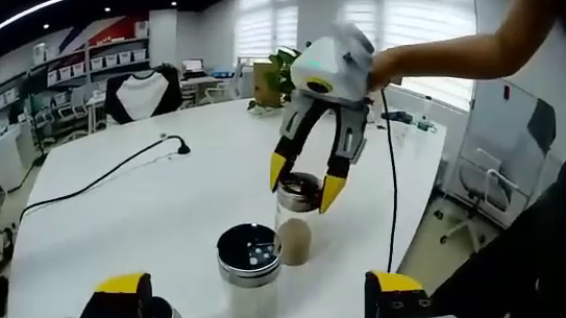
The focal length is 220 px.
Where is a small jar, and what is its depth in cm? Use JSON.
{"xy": [298, 194], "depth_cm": 24.4}
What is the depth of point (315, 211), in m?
0.254
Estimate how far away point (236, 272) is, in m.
0.153
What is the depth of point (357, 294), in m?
0.245
